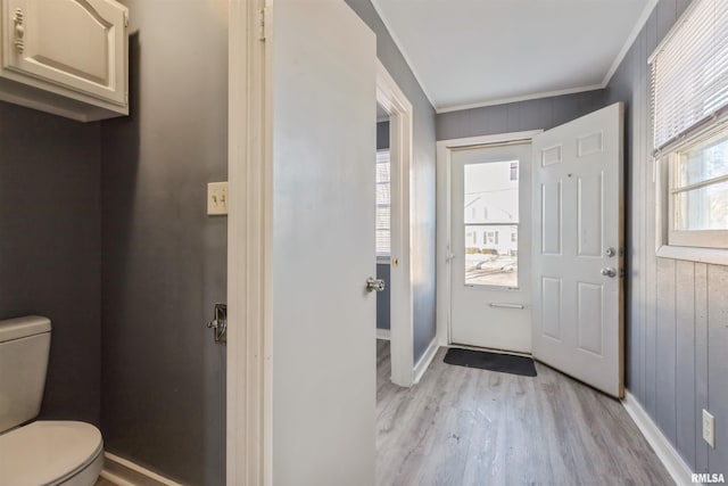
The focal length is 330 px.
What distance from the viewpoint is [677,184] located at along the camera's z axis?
1.68 meters

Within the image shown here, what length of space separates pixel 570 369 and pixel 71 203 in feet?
10.9

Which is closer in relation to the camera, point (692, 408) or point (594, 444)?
point (692, 408)

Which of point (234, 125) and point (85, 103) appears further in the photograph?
point (85, 103)

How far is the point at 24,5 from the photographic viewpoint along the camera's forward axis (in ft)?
3.30

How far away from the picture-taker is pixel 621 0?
5.90 ft

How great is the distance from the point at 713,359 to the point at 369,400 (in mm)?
1405

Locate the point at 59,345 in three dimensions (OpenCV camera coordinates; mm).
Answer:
(-1280, 431, 1378)

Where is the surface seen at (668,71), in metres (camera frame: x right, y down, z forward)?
(1.57, -0.88, 1.68)

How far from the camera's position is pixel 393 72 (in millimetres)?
2152

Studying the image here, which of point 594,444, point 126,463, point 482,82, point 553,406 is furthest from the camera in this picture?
point 482,82

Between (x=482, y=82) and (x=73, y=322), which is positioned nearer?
(x=73, y=322)

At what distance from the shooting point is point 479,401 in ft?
7.27

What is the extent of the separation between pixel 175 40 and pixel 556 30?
7.09 feet

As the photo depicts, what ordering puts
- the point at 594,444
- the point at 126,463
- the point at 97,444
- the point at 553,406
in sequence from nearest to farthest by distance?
1. the point at 97,444
2. the point at 126,463
3. the point at 594,444
4. the point at 553,406

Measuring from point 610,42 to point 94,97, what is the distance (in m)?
2.90

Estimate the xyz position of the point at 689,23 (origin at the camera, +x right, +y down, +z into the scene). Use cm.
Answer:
(148, -100, 149)

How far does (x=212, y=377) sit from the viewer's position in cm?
113

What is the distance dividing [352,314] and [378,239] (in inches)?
97.4

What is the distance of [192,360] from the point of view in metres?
1.17

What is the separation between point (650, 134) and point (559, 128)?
0.81 m

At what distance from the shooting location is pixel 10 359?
118 centimetres

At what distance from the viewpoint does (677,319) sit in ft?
5.23
